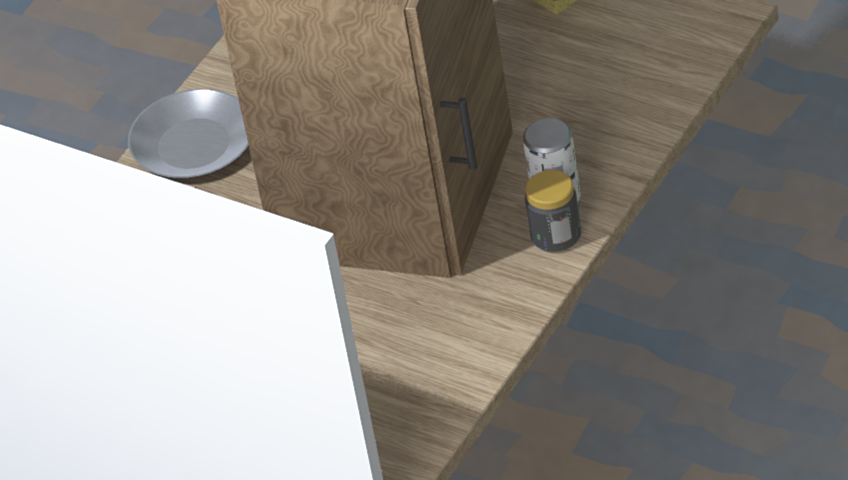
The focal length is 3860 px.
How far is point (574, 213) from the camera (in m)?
5.11
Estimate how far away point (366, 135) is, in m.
4.98
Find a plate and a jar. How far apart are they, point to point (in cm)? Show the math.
Plate: pixel (188, 133), depth ~ 540.0 cm
Jar: pixel (552, 211), depth ~ 509.1 cm
Difference across the image ~ 51.1 cm
Depth difference = 540.0 - 509.1 = 30.9 cm
Distance = sqrt(difference across the image**2 + depth difference**2) = sqrt(51.1**2 + 30.9**2) = 59.7 cm
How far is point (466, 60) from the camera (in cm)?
505.4
